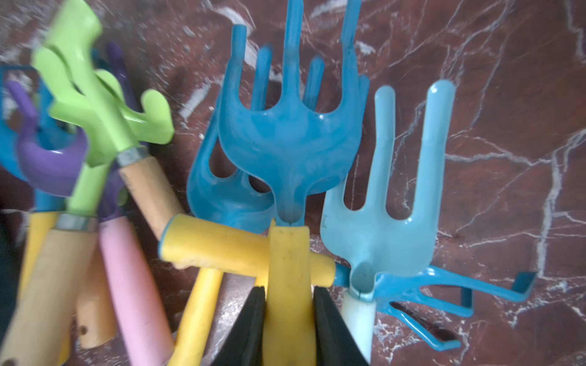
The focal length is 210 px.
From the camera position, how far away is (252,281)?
0.17 metres

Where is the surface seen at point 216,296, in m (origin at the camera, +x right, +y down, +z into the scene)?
(-0.055, 0.084, 0.159)

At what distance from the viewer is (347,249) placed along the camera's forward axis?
12.7 centimetres

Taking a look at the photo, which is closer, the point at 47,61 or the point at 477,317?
the point at 47,61

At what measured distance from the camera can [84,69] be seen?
12.6 centimetres

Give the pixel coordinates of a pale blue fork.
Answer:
[390, 222]

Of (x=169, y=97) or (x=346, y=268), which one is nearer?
(x=346, y=268)

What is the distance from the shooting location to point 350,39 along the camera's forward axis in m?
0.15

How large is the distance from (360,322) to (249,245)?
0.236 feet

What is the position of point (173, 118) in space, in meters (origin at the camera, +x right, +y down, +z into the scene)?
(-0.094, -0.046, 0.169)

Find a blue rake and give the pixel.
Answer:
(290,136)

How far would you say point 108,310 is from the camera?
0.16m

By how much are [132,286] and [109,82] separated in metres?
0.13

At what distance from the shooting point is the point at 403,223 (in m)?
0.12

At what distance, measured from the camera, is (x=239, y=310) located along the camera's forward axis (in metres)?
0.17

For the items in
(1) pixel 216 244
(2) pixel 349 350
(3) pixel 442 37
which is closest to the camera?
(2) pixel 349 350

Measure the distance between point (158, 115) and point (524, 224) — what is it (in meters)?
0.27

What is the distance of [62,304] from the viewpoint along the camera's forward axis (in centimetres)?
11.9

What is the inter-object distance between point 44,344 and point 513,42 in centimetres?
33.5
